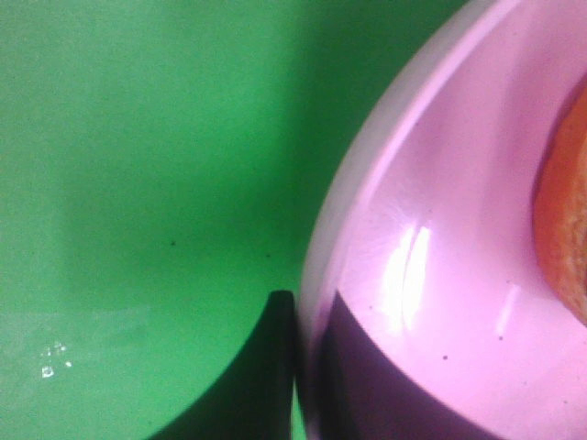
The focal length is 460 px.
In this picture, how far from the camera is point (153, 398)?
15 cm.
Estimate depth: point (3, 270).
13 cm.
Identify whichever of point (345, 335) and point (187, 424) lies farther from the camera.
Point (345, 335).
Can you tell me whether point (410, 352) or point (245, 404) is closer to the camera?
Point (245, 404).
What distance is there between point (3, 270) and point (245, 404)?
10 cm.
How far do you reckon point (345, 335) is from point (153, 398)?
9 cm.
